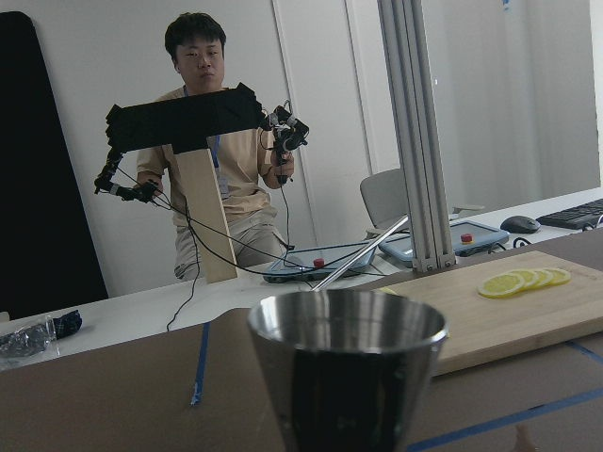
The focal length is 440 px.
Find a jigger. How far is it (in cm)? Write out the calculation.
Pixel: (323, 393)
Edge pixels: (262, 370), (433, 370)
Size in the image = 433 - 262 = 171 px
True size ~ 9.1 cm
Depth = focal length * true size / size in the image = 440 * 9.1 / 171 = 23.4 cm
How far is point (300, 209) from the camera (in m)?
2.715
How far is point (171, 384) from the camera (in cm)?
53.8
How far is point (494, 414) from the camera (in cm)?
37.7
